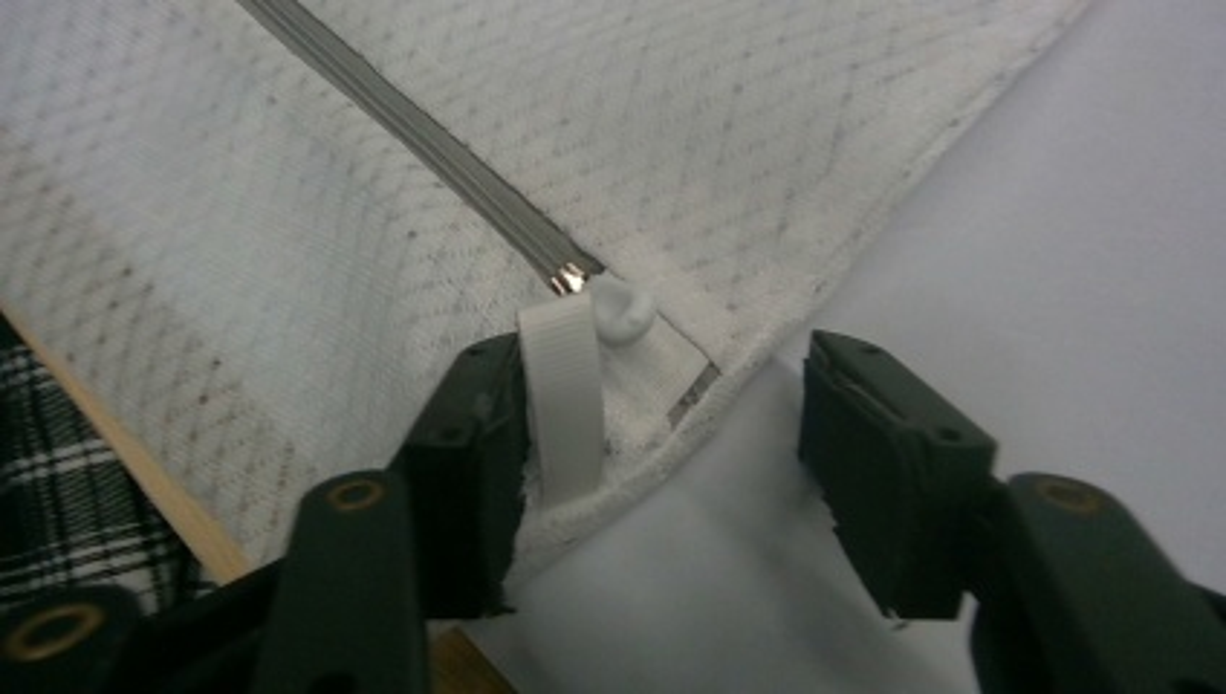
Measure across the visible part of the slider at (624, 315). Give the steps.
Actual size ≈ 1.1 cm
Endpoints: (617, 279), (630, 341)
Size in pixels = sqrt((630 - 617)^2 + (341 - 279)^2) = 63 px
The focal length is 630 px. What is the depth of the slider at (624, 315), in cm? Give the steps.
Distance from the camera = focal length * actual size / size in pixels = 630 * 1.1 / 63 = 11.0 cm
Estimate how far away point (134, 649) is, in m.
0.055
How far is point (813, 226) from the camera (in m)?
0.130
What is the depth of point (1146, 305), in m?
0.125
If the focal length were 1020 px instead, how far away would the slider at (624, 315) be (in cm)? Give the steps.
Distance from the camera = focal length * actual size / size in pixels = 1020 * 1.1 / 63 = 17.8 cm
